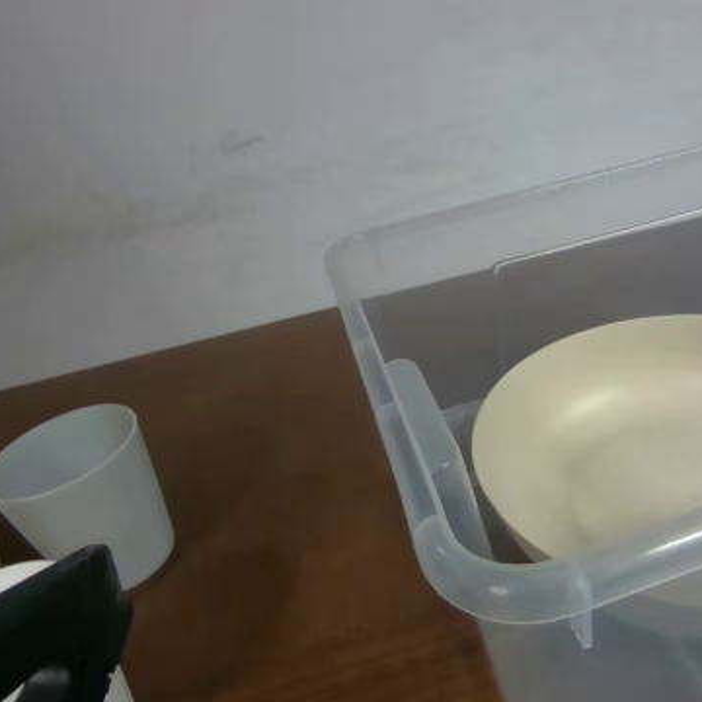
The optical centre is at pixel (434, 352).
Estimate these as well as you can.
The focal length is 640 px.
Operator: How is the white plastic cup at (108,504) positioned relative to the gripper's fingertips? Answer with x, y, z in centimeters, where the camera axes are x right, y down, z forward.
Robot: (-15.9, 4.1, 21.4)
